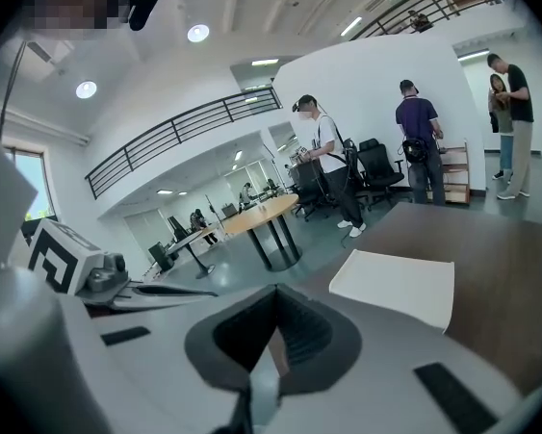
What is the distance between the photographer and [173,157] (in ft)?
10.827

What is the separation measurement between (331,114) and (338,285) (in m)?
3.335

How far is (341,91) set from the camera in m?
2.011

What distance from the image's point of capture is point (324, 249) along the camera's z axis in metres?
1.795

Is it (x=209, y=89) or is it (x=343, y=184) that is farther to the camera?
(x=209, y=89)

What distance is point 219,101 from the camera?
3.316m

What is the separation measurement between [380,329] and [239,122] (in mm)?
4604

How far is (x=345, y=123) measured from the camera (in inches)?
92.56

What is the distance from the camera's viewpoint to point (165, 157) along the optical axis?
3.221 m

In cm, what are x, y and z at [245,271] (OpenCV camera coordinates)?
(-39.6, 86.0, 219.2)

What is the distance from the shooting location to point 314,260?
1710 mm

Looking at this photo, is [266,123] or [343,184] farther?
[266,123]

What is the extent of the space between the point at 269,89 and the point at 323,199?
375.6 cm

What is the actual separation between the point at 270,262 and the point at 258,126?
369.1 centimetres

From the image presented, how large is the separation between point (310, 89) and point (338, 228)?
9.904 feet

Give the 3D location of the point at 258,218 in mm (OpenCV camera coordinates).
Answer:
(-129, 20, 1487)

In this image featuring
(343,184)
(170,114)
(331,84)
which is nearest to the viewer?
(343,184)

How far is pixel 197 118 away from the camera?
3269 mm

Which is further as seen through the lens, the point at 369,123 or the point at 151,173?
the point at 151,173

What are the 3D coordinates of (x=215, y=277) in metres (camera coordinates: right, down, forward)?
(-1.003, 1.083, 2.419)

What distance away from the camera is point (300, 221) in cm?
296.7

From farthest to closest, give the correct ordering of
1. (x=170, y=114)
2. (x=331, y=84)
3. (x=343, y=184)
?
(x=170, y=114) → (x=331, y=84) → (x=343, y=184)

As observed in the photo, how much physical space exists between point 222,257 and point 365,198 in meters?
3.211
